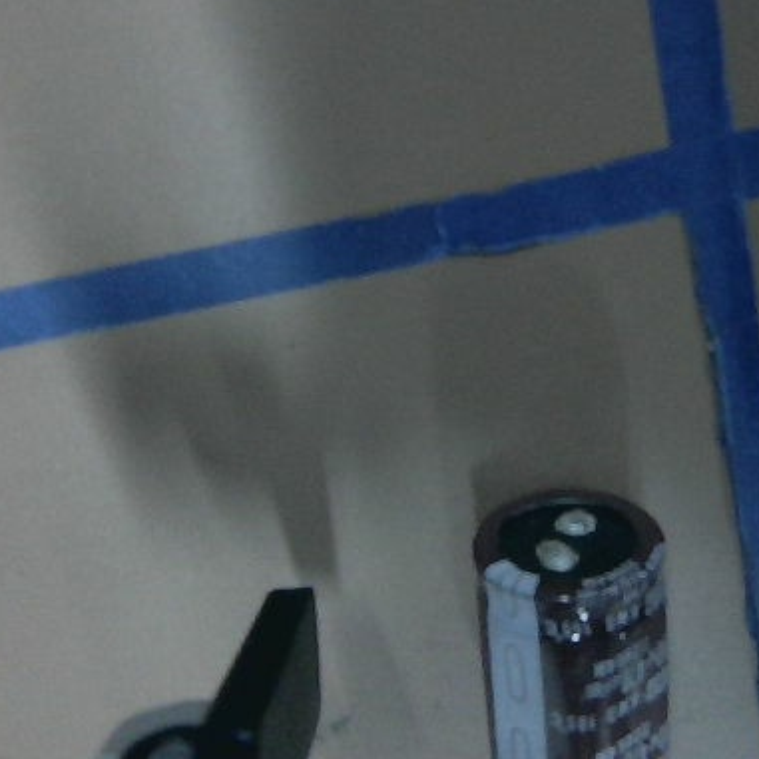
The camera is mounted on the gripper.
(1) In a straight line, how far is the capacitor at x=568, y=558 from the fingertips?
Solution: From the fingertips, the distance to the capacitor at x=568, y=558 comes to 1.6 centimeters.
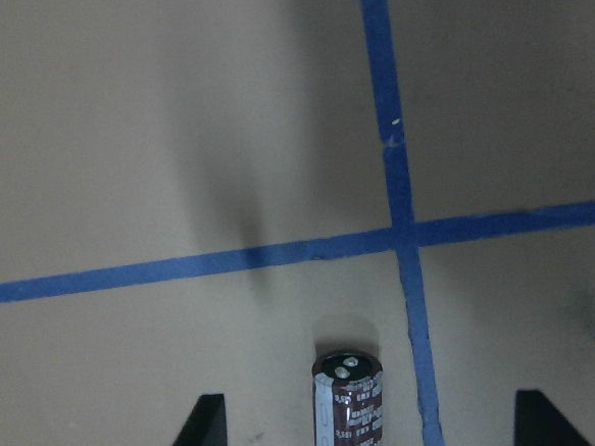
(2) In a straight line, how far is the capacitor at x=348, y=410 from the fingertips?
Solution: From the fingertips, the distance to the capacitor at x=348, y=410 comes to 4.4 centimeters.
